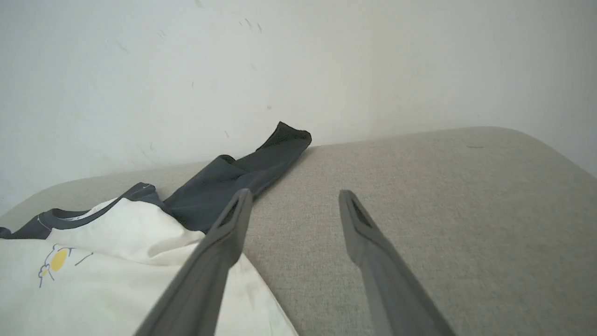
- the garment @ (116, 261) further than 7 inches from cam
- yep
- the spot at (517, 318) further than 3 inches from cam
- yep
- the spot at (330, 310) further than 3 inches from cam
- yep
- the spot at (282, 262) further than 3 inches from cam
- yep
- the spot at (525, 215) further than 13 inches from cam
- nope
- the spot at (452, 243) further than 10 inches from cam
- nope
